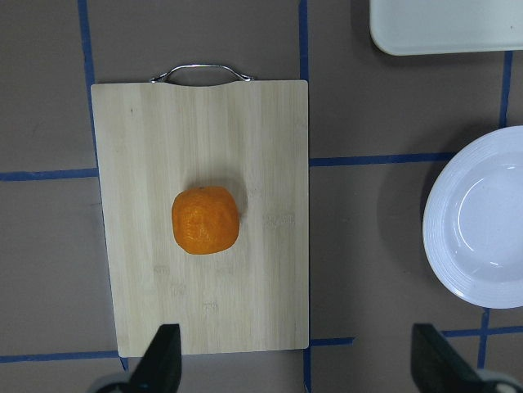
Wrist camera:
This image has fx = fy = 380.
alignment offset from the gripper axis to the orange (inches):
left: 2.8, up: 0.4
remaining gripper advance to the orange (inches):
8.7
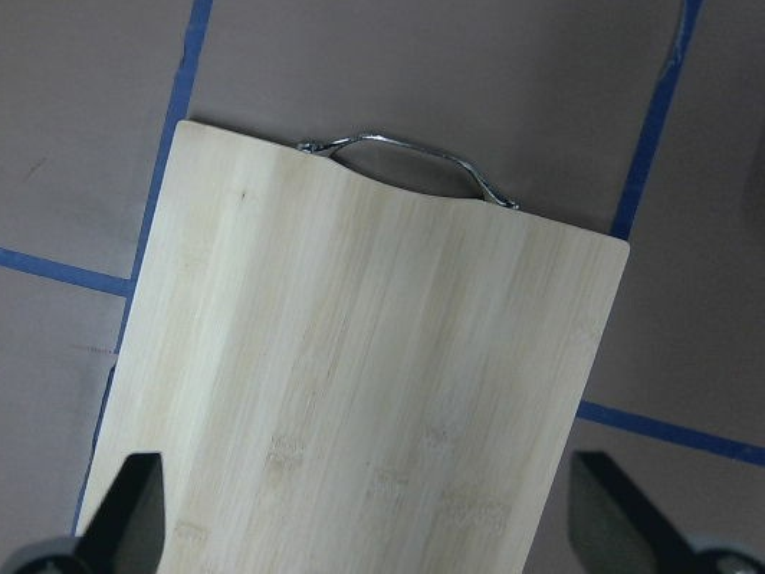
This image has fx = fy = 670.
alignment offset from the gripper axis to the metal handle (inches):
right: 2.0, up: 3.0
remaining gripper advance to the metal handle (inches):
7.8
